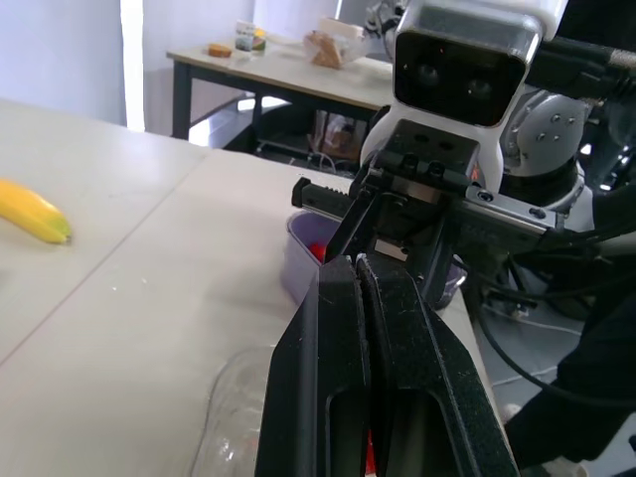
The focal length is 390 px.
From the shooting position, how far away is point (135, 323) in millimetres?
337

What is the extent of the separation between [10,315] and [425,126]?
355mm

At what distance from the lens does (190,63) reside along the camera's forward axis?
1.105m

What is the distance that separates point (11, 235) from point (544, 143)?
47.7 centimetres

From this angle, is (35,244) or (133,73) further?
(133,73)

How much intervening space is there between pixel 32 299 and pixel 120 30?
0.922 metres

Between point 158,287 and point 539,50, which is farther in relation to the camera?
point 158,287

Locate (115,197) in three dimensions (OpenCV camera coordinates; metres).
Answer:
(-0.258, -0.053, 0.487)

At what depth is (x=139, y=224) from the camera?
1.486 feet

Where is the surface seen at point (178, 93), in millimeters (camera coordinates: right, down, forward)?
(-412, -420, 1119)

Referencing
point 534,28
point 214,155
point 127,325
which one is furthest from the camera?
point 214,155

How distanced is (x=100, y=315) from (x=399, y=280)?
33.8 cm

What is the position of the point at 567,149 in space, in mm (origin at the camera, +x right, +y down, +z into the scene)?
(142, -52, 223)

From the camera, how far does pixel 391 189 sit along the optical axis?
0.153 metres

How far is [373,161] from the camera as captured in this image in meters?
0.154

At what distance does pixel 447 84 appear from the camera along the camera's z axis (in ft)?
0.434

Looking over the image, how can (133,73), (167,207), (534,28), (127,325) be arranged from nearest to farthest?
(534,28) < (127,325) < (167,207) < (133,73)

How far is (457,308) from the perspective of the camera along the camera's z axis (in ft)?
1.473

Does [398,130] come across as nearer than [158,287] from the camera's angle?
Yes

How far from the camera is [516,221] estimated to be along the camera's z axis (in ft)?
0.473

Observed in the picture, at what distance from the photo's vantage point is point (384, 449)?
6.2cm

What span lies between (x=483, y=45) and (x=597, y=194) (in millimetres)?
244

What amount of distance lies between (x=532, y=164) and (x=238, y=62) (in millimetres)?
1141
